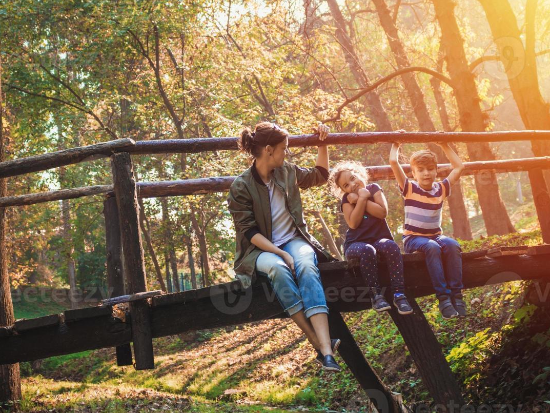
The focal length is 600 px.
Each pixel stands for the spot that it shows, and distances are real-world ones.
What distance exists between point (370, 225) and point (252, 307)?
1.16 m

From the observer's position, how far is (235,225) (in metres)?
4.56

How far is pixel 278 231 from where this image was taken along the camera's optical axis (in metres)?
4.61

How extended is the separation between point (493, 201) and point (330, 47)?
8.87 m

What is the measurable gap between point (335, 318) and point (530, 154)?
42.0 m

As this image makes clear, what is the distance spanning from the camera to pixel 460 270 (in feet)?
15.9

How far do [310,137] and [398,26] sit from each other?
16716 mm

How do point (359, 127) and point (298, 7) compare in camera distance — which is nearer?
point (298, 7)

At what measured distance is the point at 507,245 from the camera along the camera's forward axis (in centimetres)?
1055

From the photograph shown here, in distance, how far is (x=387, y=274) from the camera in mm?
4801

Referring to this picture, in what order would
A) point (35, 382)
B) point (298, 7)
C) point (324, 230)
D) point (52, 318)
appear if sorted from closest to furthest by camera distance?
point (52, 318), point (35, 382), point (298, 7), point (324, 230)

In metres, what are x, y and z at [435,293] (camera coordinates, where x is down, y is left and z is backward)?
(0.71, -1.33, -4.98)

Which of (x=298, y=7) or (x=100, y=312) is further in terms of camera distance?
(x=298, y=7)

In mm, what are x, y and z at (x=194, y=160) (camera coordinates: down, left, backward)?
(-1252, 2183, -16195)

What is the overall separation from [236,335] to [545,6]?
12.2 m

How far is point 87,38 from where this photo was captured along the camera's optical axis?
17.1 metres

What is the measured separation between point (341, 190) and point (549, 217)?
3502mm

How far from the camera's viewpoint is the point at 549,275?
5.79 meters

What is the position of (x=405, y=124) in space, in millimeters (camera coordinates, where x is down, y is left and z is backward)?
(-3283, -5205, -23972)

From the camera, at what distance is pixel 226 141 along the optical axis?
195 inches

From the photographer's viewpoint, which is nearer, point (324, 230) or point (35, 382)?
point (35, 382)

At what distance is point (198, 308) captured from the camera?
458 centimetres

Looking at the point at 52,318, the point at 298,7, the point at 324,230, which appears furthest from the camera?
the point at 324,230
